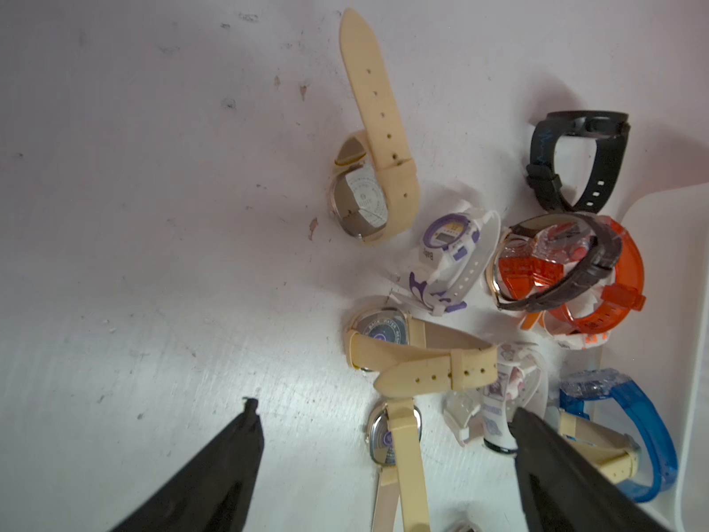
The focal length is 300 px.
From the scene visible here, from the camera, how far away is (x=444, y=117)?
0.171 m

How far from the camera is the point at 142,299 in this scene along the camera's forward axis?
0.461 feet

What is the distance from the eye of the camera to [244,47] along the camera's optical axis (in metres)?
0.141

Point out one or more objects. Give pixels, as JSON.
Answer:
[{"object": "beige watch", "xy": [392, 442]}]

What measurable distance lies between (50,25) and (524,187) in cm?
24.5

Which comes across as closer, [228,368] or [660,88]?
[228,368]

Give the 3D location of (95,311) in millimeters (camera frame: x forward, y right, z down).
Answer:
(137, -107, 18)

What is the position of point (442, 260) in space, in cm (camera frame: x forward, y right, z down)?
(14.9, 4.6, -0.3)

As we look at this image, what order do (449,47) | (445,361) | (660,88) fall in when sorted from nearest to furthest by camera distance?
1. (445,361)
2. (449,47)
3. (660,88)

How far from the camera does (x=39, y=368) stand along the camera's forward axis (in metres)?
0.134

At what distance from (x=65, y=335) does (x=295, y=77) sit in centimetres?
14.4

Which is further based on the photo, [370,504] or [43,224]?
[370,504]

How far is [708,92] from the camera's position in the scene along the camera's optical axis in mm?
243

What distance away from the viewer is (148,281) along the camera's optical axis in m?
0.140

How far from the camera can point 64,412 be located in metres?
0.137

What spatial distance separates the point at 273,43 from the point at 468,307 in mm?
174

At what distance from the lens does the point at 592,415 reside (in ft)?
0.673

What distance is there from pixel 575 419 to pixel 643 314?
0.290 feet
